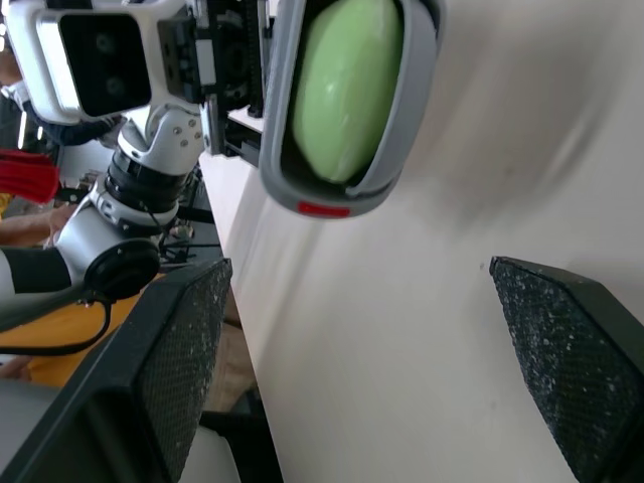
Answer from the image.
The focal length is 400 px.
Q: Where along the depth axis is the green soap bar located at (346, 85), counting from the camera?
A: 8.4cm
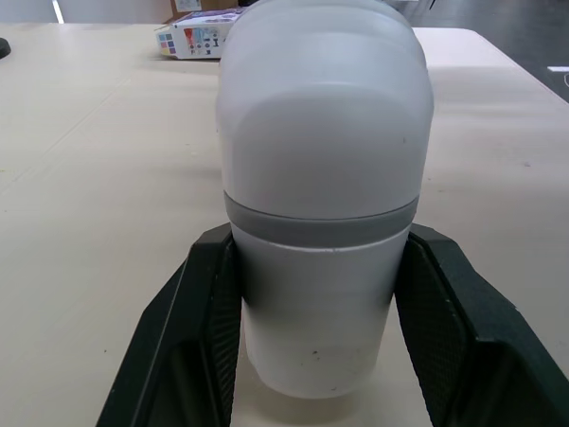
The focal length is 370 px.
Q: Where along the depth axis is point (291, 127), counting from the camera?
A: 6.3cm
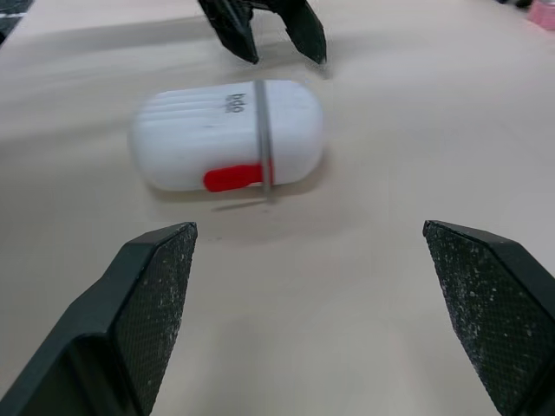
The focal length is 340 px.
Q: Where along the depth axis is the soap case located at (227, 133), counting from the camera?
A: 18.3cm
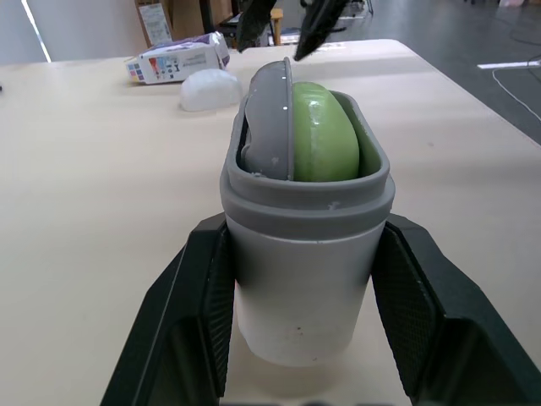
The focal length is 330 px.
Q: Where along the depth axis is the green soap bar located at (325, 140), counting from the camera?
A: 7.7cm
